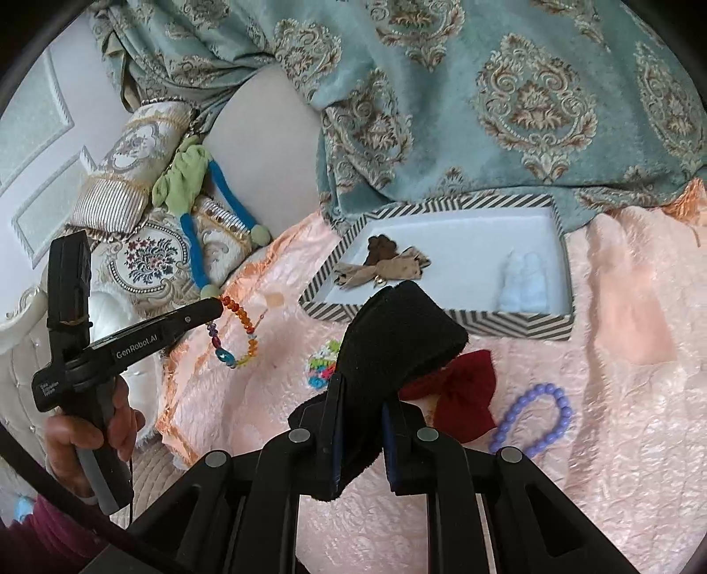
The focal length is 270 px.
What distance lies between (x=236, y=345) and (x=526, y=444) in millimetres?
453

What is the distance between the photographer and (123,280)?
587 millimetres

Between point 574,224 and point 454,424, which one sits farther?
point 574,224

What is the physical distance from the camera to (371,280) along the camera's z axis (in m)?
0.387

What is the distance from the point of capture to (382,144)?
460mm

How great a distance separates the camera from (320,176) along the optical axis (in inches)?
20.90

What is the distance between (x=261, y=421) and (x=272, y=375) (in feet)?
0.228

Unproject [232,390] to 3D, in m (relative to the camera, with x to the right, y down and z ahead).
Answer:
(-0.176, 0.109, 0.348)

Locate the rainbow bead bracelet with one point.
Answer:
(239, 327)

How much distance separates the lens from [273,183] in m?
0.710

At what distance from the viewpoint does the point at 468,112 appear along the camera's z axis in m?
0.330

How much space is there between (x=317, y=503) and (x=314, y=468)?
7.35 inches

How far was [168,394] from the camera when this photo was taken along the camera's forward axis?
48.1 centimetres

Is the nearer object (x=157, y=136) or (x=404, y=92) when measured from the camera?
(x=404, y=92)

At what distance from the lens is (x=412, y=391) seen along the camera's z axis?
237 millimetres

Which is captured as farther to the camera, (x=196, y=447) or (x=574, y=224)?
(x=196, y=447)

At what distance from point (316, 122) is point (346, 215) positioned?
0.830 ft

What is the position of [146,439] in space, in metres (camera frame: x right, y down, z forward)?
(-0.523, 0.313, 0.473)
